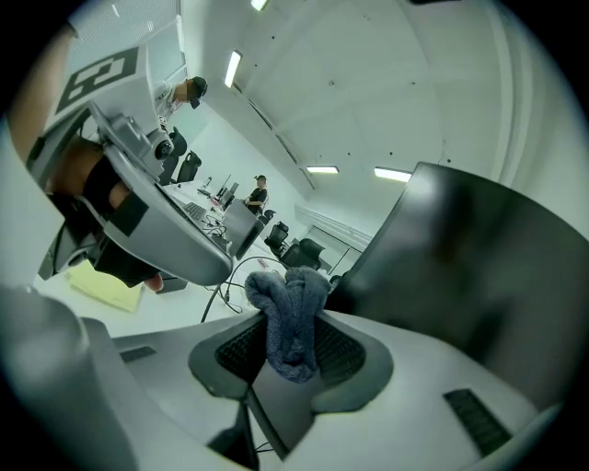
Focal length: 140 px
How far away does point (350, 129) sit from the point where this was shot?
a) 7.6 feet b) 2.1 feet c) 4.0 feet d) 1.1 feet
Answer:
a
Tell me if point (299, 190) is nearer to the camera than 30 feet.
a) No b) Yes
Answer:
b
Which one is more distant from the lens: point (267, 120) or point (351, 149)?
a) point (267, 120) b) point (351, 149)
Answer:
a
